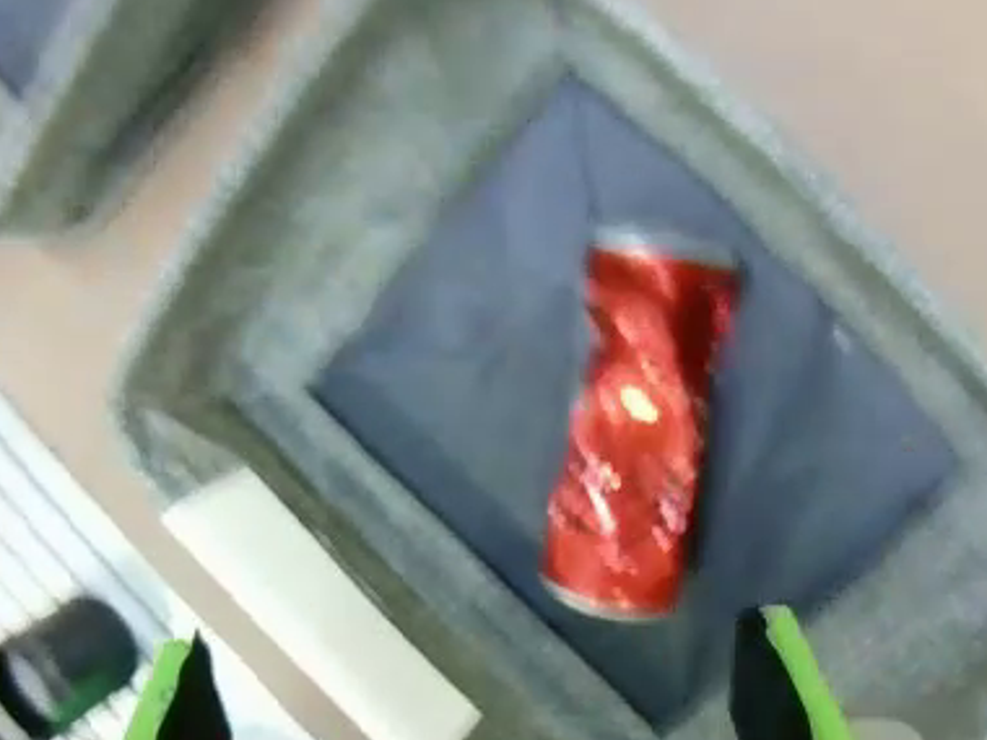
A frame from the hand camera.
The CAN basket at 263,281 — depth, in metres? 0.353m.
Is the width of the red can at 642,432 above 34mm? Yes.
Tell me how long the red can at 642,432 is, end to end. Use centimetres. 12.7cm.
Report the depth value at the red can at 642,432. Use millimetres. 312mm.
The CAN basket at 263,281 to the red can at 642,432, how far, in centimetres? 15.2cm.
